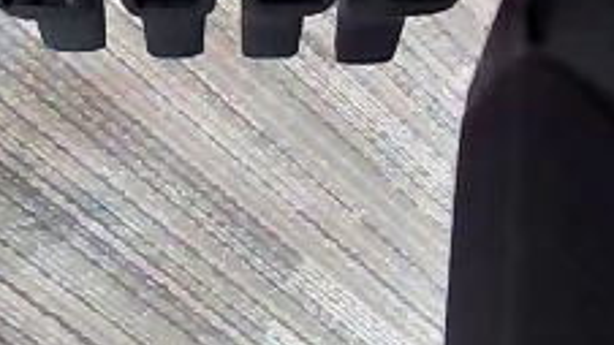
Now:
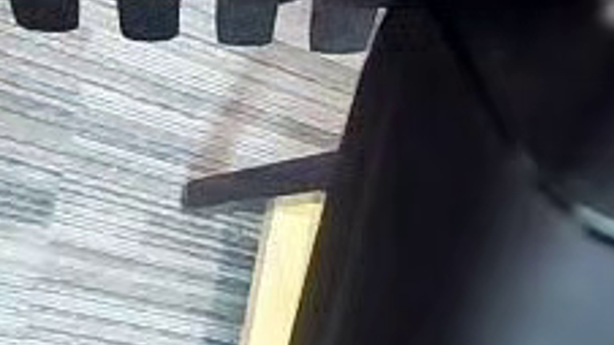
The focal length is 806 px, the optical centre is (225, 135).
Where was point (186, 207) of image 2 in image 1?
out of view
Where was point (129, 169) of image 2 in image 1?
out of view
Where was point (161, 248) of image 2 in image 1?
out of view
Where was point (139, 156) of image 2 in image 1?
out of view
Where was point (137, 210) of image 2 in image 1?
out of view
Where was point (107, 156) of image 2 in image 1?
out of view
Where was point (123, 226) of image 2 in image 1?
out of view
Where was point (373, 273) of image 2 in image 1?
on the gripper
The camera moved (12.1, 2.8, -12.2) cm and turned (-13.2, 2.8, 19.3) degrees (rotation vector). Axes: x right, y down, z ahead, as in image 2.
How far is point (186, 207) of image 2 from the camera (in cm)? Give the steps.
In image 1: out of view, so can't triangulate
Estimated depth ≈ 59.5 cm
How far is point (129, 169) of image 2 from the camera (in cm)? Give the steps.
In image 1: out of view, so can't triangulate
Estimated depth ≈ 57.9 cm
